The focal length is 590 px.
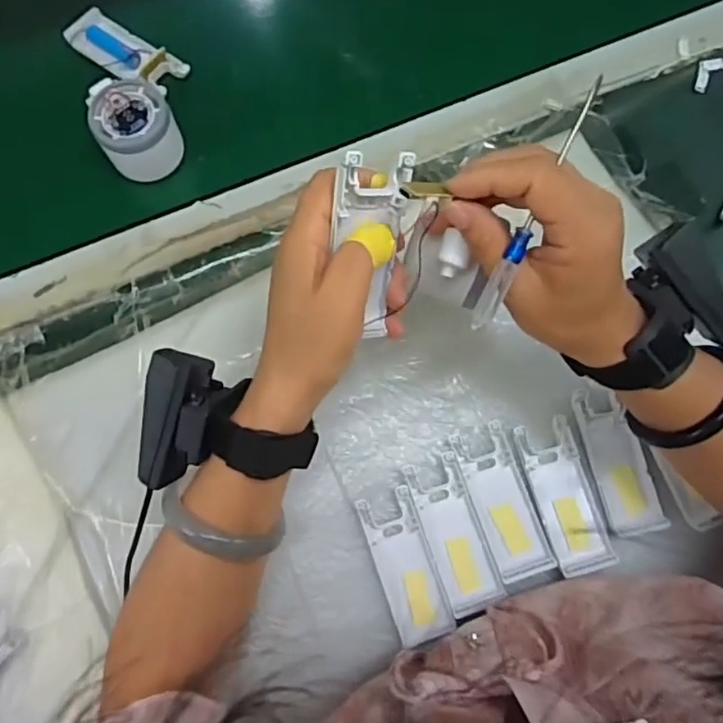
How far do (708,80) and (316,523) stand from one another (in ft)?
1.641

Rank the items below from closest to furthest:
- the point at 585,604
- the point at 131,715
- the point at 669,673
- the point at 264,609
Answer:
the point at 669,673
the point at 131,715
the point at 585,604
the point at 264,609

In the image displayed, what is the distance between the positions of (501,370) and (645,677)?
22.4cm

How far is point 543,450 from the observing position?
0.427m

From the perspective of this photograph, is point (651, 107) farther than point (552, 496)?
Yes

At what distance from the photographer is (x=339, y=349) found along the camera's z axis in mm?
290

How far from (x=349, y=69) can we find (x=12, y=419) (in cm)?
38.8

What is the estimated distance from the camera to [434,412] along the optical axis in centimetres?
43.1

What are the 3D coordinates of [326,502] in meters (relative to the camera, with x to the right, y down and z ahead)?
(-0.025, 0.101, 0.424)

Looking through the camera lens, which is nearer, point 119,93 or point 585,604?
point 585,604

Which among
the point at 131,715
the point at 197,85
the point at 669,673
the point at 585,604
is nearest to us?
the point at 669,673

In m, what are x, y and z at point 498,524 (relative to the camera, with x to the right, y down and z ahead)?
(0.096, 0.114, 0.416)

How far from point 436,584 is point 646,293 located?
23.2 cm

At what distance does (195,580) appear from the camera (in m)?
0.326

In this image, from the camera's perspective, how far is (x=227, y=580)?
33.6 centimetres

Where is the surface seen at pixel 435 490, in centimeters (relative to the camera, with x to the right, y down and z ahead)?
(5.3, 9.1, 41.9)

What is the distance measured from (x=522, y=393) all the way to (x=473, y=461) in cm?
6.5

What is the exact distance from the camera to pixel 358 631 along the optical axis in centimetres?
40.4

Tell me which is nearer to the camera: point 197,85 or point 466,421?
point 466,421

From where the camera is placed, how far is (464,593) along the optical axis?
0.404 metres

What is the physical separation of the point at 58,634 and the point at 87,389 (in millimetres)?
166

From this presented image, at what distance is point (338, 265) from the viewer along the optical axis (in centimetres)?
28.0

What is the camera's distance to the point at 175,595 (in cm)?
32.4
